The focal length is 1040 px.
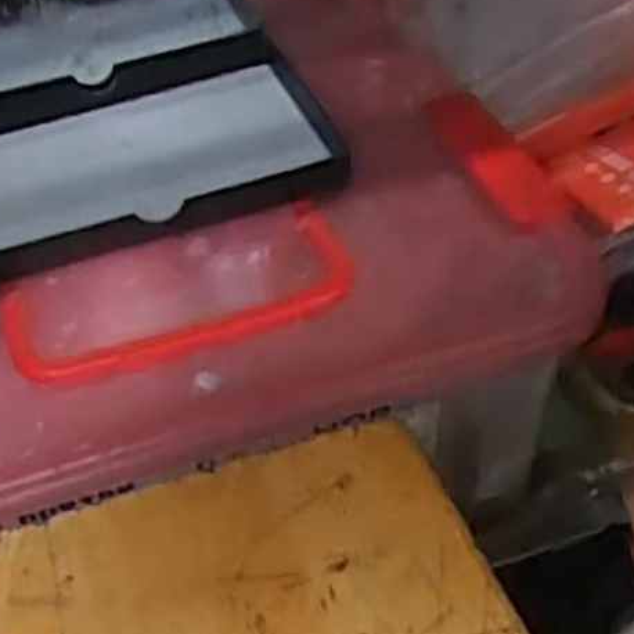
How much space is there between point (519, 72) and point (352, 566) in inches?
11.37

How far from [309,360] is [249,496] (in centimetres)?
9.4

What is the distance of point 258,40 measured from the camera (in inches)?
18.88

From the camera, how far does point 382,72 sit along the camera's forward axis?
19.59 inches

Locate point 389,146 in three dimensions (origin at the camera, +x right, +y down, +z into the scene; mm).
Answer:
(31, -73, 457)

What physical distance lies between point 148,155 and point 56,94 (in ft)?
0.19

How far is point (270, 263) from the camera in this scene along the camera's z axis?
40.1 centimetres

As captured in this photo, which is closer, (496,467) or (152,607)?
(152,607)

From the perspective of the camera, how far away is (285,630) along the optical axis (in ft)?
0.86

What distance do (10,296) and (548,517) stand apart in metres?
0.28

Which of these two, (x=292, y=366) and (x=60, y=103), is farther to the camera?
(x=60, y=103)

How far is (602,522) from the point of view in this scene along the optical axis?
49.7 cm

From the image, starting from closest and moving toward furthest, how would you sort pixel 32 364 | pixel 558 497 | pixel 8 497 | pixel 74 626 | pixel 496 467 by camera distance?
pixel 74 626, pixel 8 497, pixel 32 364, pixel 496 467, pixel 558 497

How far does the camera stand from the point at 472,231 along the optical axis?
42.6 centimetres

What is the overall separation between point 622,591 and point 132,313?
50.4 centimetres

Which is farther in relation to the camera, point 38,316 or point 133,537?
point 38,316

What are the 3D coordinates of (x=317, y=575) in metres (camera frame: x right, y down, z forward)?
(0.000, 0.069, 0.275)

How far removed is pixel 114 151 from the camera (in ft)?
1.45

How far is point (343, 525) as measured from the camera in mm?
284

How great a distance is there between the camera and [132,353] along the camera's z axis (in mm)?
375

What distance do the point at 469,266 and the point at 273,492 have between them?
0.16 meters

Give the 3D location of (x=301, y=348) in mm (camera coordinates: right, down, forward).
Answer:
(-6, 12, 382)

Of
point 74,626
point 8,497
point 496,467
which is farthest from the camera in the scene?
point 496,467
